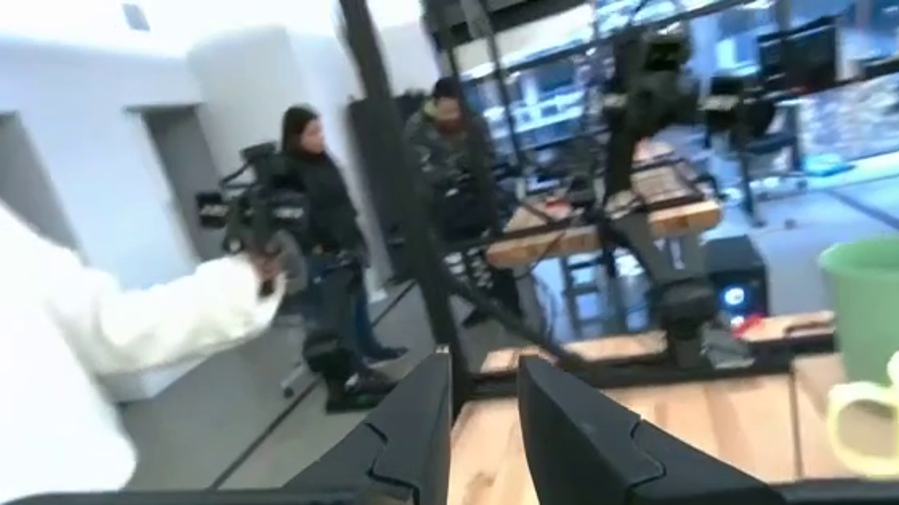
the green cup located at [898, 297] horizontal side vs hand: right
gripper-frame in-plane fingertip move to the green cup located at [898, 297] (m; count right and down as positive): 0.292, 0.073
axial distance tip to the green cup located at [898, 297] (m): 0.227
